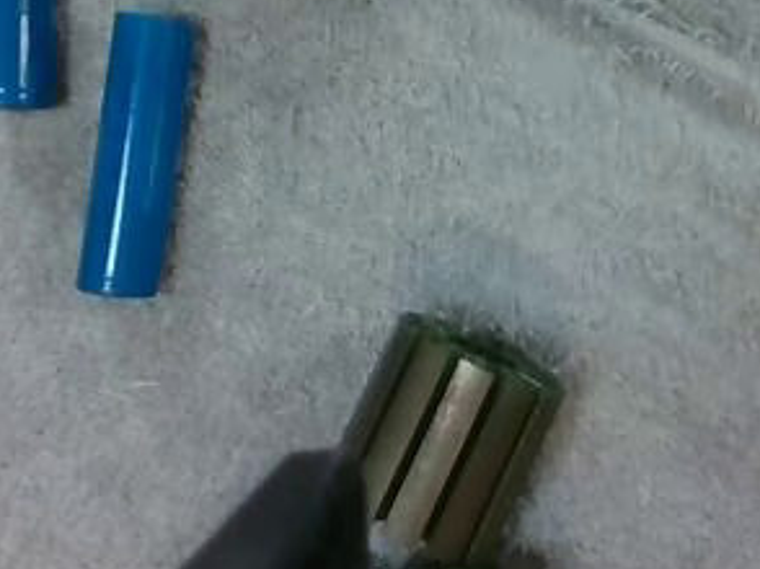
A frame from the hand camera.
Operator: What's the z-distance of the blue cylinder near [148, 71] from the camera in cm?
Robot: around 35.1 cm
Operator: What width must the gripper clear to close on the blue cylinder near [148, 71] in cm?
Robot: around 1.8 cm
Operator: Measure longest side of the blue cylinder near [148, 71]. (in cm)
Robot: around 6.2 cm
